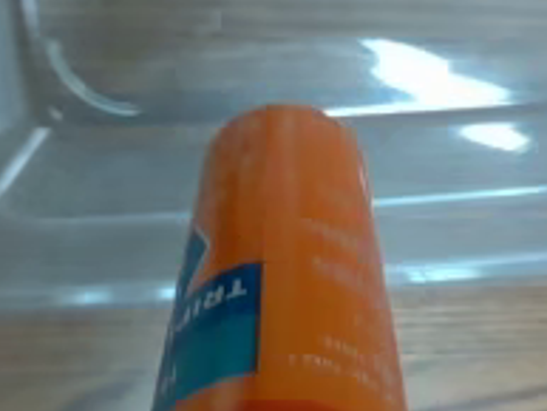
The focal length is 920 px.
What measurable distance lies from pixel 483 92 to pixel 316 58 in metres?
0.051

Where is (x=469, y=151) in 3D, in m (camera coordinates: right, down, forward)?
(0.059, -0.016, 0.276)

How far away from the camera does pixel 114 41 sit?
260mm

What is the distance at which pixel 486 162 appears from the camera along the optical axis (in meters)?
0.278

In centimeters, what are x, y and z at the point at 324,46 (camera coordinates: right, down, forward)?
(1.5, -4.6, 26.4)

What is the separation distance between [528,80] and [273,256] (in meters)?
0.187

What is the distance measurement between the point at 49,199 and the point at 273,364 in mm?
198

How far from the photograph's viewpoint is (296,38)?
0.263m

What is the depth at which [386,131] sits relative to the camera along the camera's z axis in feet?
0.896

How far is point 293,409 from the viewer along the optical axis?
83 millimetres

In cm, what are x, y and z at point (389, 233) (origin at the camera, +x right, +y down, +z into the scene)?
(3.6, 0.9, 28.3)

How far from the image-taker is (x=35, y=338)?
289 millimetres

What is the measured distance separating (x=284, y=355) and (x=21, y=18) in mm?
194

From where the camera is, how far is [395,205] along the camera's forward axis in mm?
280

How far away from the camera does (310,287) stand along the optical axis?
100 mm

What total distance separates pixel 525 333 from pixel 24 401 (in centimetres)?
16.2

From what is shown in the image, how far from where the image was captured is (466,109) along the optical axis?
27.2cm
